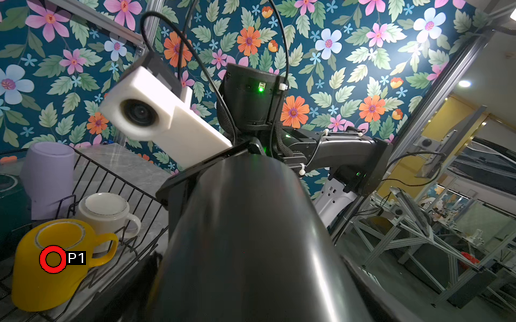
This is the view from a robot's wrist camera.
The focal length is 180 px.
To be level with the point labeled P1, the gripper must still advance 0.10 m.
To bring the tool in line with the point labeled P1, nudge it left.
